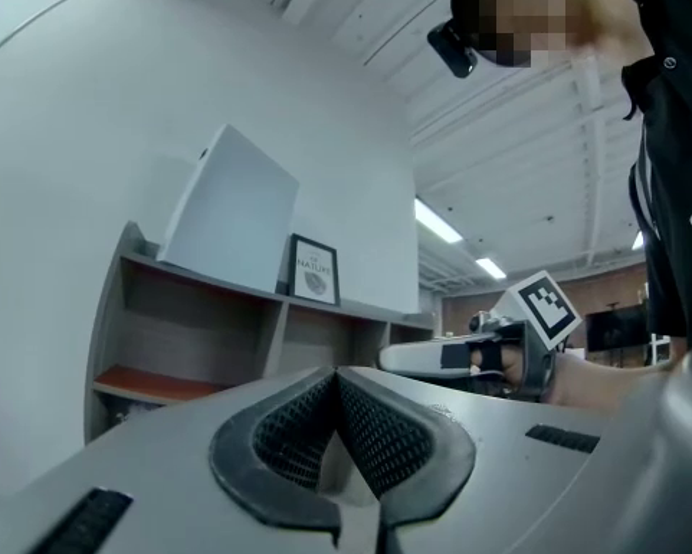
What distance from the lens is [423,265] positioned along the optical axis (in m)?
4.227

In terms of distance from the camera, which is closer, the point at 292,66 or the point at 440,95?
the point at 292,66

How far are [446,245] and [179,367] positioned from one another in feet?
12.003

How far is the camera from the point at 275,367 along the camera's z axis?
1.319 feet

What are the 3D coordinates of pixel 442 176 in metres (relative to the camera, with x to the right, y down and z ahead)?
(1.019, -1.033, 2.048)

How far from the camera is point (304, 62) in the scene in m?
0.746

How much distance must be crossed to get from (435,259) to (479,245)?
0.841m

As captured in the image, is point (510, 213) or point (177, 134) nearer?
point (177, 134)

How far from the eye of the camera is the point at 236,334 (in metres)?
0.464

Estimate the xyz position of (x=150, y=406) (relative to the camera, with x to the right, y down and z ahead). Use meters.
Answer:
(-0.311, 0.220, 0.248)

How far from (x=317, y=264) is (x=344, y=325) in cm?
21.5

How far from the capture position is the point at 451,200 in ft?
7.913

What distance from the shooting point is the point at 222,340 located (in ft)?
1.447

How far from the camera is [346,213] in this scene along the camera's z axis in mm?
750

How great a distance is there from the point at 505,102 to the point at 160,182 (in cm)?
213.1

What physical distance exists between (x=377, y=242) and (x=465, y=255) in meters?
3.408

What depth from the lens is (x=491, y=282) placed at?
450.9cm

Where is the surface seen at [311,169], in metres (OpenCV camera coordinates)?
(-0.114, -0.369, 0.681)

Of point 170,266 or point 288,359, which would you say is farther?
point 288,359

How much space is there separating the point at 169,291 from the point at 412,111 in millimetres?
1921

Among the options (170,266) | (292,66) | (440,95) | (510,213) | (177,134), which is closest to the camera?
(170,266)

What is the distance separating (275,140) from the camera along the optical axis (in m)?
0.605

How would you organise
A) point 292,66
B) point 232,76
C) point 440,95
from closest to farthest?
point 232,76, point 292,66, point 440,95
